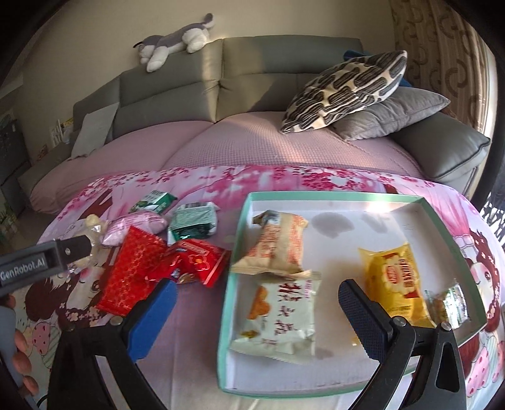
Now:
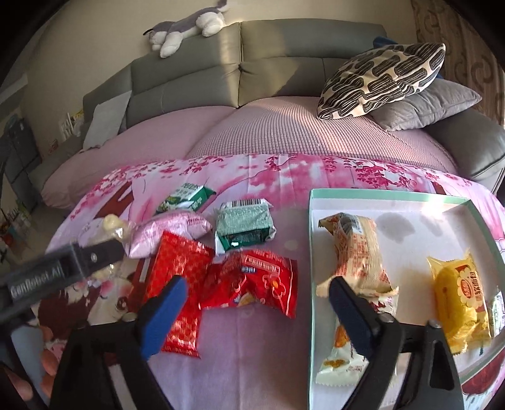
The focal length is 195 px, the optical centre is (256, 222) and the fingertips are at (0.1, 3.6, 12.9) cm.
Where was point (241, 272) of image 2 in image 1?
[176, 252]
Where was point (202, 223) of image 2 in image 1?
[160, 221]
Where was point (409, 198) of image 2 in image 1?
[348, 198]
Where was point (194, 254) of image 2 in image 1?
[152, 244]
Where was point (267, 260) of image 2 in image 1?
[200, 245]
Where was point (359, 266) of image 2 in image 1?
[267, 249]
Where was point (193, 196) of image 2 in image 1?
[158, 201]
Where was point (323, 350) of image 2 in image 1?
[242, 323]
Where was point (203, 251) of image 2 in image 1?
[160, 243]
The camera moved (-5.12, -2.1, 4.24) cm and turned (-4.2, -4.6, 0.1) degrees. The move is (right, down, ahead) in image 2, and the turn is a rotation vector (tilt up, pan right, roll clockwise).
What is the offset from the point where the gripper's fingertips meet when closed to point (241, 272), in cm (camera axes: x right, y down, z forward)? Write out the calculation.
Same point in image 1: (176, 252)
Lens distortion: too large to triangulate
Depth by eye ≈ 13.8 cm
Right of the camera = (x − centre x) × depth / focal length = (241 − 256) × 13.8 / 195 = -1.1 cm
Down from the camera = (y − centre y) × depth / focal length = (272 − 222) × 13.8 / 195 = 3.5 cm
Offset = (right, down, depth) − fingertips = (-1.1, 3.5, 13.8) − (0.1, 3.6, 12.9) = (-1.2, -0.1, 0.9) cm
Between the fingers? maybe
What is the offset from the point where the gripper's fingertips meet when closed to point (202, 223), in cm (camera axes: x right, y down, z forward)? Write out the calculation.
Same point in image 1: (160, 221)
Lens distortion: too large to triangulate
Depth by eye ≈ 20.8 cm
Right of the camera = (x − centre x) × depth / focal length = (202 − 256) × 20.8 / 195 = -5.8 cm
Down from the camera = (y − centre y) × depth / focal length = (223 − 222) × 20.8 / 195 = 0.1 cm
Offset = (right, down, depth) − fingertips = (-5.8, 0.1, 20.8) − (0.1, 3.6, 12.9) = (-5.9, -3.5, 7.9) cm
Between the fingers? no
